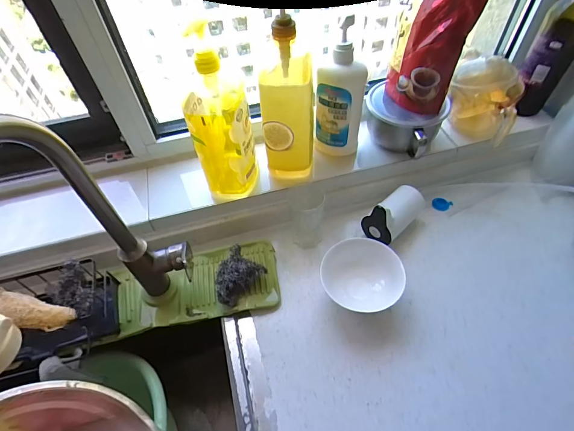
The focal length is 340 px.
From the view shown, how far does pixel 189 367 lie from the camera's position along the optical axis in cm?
76.4

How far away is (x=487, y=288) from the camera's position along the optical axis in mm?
589

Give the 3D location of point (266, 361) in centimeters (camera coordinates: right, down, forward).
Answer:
(-3.2, 22.3, 52.8)

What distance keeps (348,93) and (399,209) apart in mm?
217

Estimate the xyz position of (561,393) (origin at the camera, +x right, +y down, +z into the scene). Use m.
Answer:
(0.385, 0.249, 0.484)

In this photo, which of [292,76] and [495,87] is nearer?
[292,76]

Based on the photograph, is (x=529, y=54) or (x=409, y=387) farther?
(x=529, y=54)

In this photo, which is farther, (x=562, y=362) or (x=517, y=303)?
(x=517, y=303)

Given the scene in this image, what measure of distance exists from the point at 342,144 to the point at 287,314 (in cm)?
32.3

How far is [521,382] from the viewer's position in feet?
1.613

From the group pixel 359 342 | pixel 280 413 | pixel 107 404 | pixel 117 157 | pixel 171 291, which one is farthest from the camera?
pixel 117 157

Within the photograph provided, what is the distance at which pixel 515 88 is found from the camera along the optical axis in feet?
2.097

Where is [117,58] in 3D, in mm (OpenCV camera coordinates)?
(-259, -241, 529)

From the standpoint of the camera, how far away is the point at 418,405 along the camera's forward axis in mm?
487

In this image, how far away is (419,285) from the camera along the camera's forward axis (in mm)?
592

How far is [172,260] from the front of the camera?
0.527m

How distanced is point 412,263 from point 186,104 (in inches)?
18.14

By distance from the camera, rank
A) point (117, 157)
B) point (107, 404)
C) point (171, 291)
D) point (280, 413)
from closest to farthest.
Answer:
point (107, 404), point (280, 413), point (171, 291), point (117, 157)

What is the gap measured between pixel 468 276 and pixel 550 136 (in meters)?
0.316

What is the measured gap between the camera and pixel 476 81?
2.090 feet

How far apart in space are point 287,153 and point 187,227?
228mm

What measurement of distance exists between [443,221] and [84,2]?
676 mm

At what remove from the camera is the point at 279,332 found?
0.556 meters
